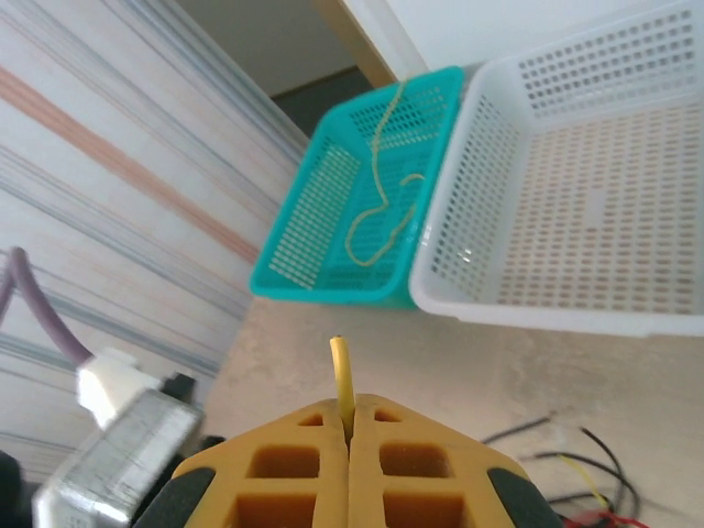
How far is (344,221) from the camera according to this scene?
71.5 centimetres

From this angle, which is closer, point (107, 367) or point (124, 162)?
point (107, 367)

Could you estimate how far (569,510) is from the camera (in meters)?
0.350

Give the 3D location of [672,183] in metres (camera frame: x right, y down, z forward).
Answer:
(0.318, -0.077, 0.423)

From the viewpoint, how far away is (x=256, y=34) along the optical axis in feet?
9.270

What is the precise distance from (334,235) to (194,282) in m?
0.272

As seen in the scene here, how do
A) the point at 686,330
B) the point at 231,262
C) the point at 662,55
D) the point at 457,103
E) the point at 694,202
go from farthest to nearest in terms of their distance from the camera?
1. the point at 231,262
2. the point at 457,103
3. the point at 662,55
4. the point at 694,202
5. the point at 686,330

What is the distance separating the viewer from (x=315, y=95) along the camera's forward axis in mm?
3025

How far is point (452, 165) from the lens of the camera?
1.588 feet

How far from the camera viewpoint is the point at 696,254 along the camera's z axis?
37.9 centimetres

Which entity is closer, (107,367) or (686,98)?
(107,367)

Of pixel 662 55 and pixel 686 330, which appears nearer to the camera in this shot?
pixel 686 330

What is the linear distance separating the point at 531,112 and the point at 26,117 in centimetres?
67.7

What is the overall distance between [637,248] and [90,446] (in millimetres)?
459

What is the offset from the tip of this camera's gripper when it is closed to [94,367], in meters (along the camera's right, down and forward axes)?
(-0.095, 0.005, 0.064)

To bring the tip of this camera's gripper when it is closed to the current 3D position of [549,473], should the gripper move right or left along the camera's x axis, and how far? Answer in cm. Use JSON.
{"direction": "right", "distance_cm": 17.2}

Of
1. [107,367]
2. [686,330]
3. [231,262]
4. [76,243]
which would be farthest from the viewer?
[231,262]

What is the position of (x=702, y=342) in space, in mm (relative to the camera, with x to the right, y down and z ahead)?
(289, 67, 352)

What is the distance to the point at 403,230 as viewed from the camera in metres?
0.623

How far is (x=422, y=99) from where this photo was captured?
630mm

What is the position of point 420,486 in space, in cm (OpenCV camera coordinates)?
(1.0, 3.1, 6.0)

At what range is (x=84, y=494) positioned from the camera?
13.0 centimetres

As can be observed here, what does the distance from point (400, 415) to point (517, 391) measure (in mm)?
385

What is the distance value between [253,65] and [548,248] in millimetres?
3121

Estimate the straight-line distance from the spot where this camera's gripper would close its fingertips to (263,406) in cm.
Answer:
57.5

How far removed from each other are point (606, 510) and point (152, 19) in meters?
0.853

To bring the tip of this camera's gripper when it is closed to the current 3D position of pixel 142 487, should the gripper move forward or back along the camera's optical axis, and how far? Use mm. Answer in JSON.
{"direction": "forward", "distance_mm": 34}
